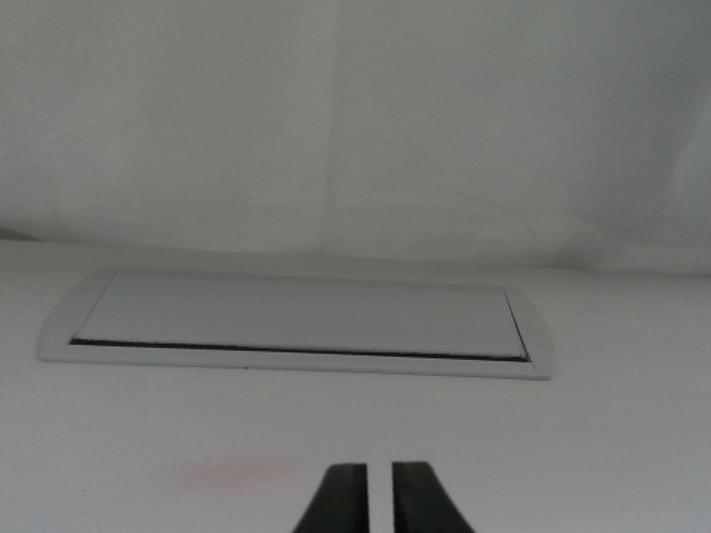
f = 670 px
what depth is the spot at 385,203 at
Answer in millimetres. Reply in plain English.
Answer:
547 mm or so.
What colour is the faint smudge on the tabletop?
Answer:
The faint smudge is pink.
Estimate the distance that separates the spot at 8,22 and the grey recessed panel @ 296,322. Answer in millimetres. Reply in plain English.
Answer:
It comes to 289 mm.
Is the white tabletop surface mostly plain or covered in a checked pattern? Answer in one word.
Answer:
Plain
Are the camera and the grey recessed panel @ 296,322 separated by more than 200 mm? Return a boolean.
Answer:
True
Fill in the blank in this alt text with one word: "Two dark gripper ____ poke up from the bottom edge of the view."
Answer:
Fingers
